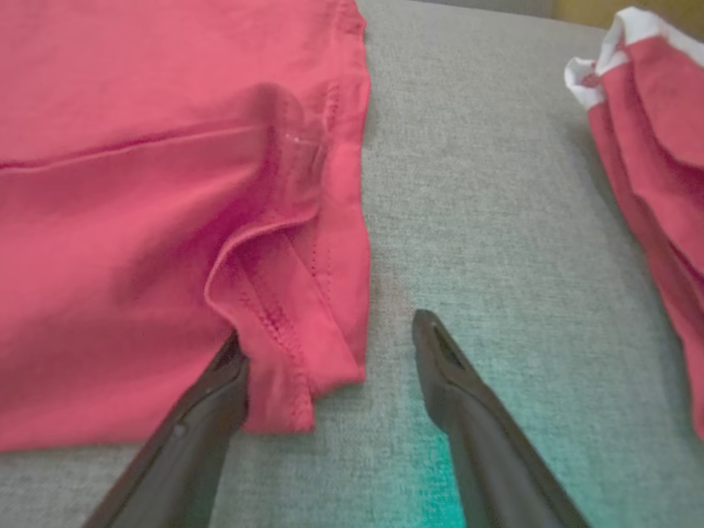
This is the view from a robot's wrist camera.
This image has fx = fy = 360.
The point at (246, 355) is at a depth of 8.7 centimeters.
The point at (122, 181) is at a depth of 9.8 centimeters.
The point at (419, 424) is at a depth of 9.4 centimeters.
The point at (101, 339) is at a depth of 8.5 centimeters.
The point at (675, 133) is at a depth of 12.3 centimeters.
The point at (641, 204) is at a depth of 12.9 centimeters.
